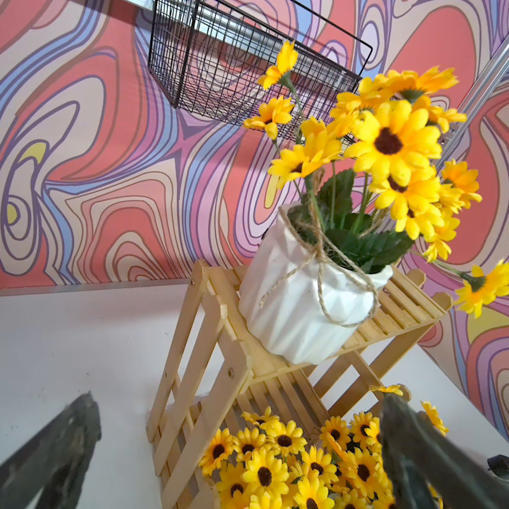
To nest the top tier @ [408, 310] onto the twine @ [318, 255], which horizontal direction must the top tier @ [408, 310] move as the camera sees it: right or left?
Left
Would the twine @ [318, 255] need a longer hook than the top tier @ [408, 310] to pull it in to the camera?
No
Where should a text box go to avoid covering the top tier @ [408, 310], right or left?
Left
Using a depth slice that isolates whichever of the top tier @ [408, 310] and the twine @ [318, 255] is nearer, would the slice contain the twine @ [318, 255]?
Yes
